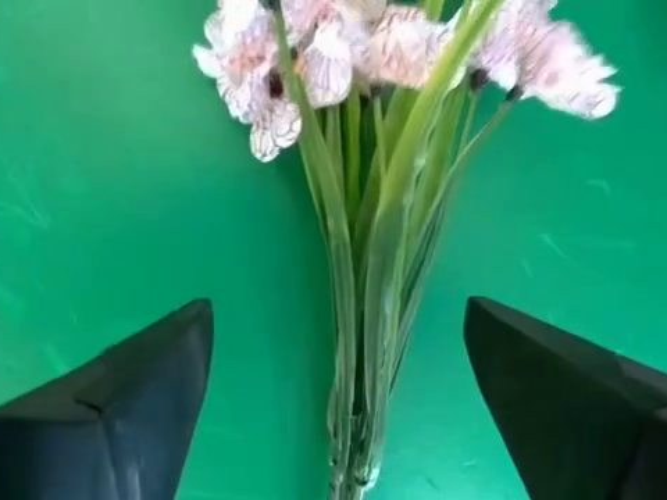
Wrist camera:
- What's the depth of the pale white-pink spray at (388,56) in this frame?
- 11.5 cm
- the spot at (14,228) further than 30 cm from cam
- No
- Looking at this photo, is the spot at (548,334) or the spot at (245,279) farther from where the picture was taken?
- The spot at (245,279)
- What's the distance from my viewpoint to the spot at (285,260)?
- 14.1 cm
